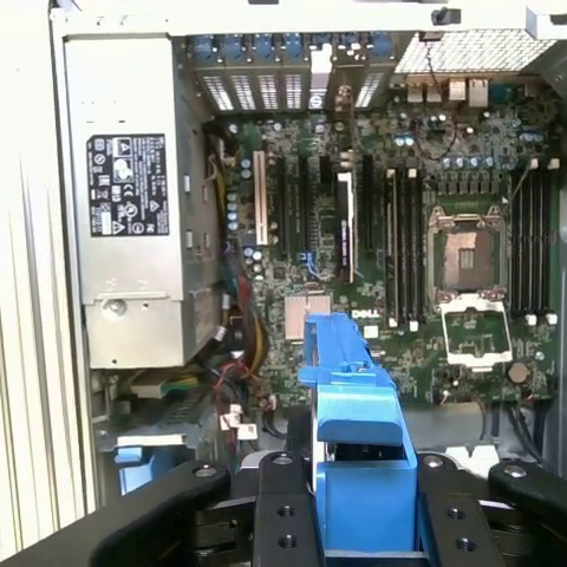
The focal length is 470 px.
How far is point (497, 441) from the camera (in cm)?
49.2
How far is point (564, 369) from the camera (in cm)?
46.2
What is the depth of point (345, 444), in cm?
11.1
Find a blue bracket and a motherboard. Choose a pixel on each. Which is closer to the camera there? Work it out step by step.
Blue bracket: pixel (365, 496), depth ≈ 10.4 cm
Motherboard: pixel (402, 215), depth ≈ 45.1 cm
Depths: 10.4 < 45.1
Answer: blue bracket
